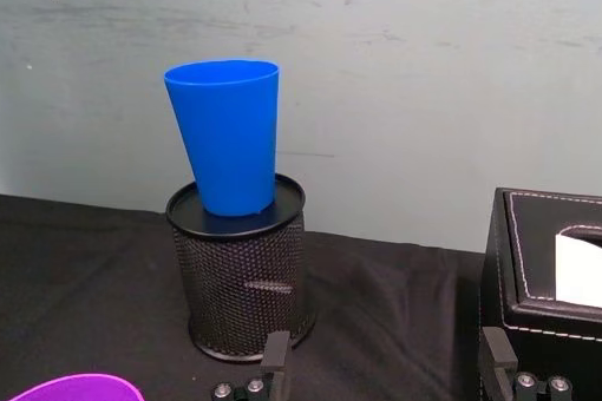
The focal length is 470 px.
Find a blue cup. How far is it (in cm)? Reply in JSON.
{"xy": [223, 98], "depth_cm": 23.5}
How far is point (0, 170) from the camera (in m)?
0.90
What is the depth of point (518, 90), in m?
0.64
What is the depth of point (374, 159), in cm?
73.0
